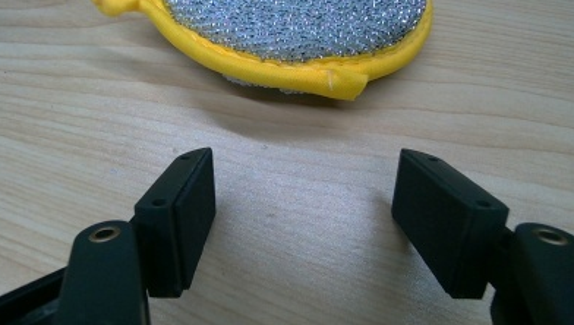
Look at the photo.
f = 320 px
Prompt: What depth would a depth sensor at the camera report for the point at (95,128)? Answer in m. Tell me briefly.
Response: 0.122 meters from the camera.

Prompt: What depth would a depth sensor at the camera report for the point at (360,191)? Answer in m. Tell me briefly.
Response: 0.113 meters from the camera.

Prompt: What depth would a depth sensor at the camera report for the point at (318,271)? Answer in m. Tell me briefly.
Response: 0.100 meters from the camera.

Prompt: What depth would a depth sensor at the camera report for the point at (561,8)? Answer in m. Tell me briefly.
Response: 0.165 meters from the camera.

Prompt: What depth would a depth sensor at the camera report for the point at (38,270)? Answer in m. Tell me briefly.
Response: 0.098 meters from the camera.

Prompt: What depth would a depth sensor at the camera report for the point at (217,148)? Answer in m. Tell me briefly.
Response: 0.119 meters from the camera.

